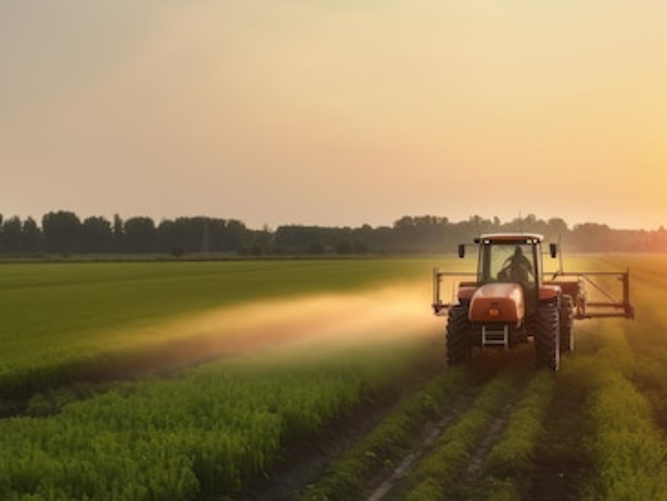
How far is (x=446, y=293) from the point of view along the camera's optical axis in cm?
4506

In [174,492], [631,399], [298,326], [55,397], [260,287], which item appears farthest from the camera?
[260,287]

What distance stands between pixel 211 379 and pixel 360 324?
50.3 ft

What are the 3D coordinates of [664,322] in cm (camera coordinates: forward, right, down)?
(3265, 1284, 281)

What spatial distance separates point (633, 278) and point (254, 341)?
48.1m

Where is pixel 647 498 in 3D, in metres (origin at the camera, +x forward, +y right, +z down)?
(8.81, 3.32, 2.62)

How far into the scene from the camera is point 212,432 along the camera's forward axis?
1143cm

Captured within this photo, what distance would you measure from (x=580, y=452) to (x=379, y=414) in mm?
4733

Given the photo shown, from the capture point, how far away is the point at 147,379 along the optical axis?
20126mm

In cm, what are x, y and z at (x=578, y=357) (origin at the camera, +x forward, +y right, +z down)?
(2207, 642, 281)

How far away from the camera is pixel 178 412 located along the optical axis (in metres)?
13.3

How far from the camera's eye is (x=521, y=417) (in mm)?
14341

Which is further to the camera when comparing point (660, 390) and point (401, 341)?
point (401, 341)

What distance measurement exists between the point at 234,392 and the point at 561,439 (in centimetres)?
577

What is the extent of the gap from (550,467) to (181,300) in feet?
112

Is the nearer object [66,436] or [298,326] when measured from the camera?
[66,436]

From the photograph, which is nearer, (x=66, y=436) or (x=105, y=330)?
(x=66, y=436)

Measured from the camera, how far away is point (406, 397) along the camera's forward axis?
17.5m

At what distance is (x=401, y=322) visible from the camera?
3325 cm

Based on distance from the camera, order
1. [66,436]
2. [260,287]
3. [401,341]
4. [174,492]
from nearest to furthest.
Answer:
[174,492] < [66,436] < [401,341] < [260,287]

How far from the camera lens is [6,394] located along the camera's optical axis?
18517 mm

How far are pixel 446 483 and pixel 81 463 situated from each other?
450 cm

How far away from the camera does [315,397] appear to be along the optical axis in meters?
14.5
